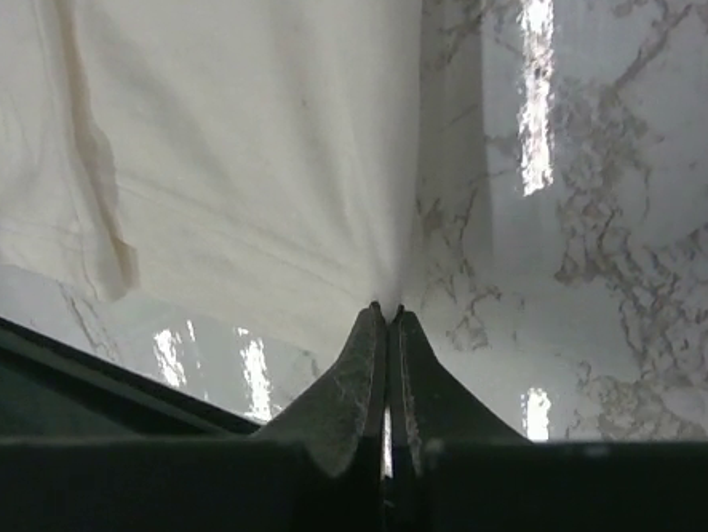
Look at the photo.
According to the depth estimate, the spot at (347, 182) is 15.7 centimeters from the camera.
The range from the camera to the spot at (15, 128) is 23.1 centimeters.
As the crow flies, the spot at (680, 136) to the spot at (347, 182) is 7.7 centimeters.
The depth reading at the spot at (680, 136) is 11.2 centimeters.
